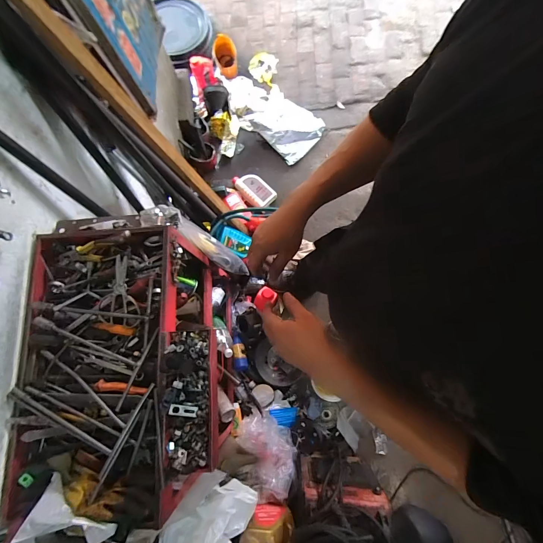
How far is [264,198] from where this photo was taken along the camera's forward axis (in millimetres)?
1512

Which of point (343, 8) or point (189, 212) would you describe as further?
point (343, 8)

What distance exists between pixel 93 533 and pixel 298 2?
8.746ft

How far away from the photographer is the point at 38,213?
2.595 feet

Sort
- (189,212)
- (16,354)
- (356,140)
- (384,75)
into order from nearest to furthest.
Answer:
(356,140), (16,354), (189,212), (384,75)

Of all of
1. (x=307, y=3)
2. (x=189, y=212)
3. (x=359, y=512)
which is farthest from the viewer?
(x=307, y=3)

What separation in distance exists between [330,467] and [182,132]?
1.670 m

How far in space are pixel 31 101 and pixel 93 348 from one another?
2.253 feet

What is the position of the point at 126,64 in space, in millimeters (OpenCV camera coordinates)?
(-494, -707, 1007)

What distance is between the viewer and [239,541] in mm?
944

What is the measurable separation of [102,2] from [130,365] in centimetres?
106.0

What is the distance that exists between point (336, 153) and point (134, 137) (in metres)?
0.814

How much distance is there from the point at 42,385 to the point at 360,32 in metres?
2.285

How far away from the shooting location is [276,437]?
1148mm

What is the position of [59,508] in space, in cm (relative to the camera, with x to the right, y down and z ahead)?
(-41.4, 46.2, 57.7)

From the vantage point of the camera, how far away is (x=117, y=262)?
0.701m

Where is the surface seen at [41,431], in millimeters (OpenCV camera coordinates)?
(-510, 356, 656)

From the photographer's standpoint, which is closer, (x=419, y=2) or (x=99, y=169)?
(x=99, y=169)

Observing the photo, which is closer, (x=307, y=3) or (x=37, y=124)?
(x=37, y=124)

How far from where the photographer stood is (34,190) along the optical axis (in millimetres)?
790

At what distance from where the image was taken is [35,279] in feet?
2.496

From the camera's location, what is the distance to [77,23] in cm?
78.9

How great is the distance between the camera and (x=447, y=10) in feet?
5.669
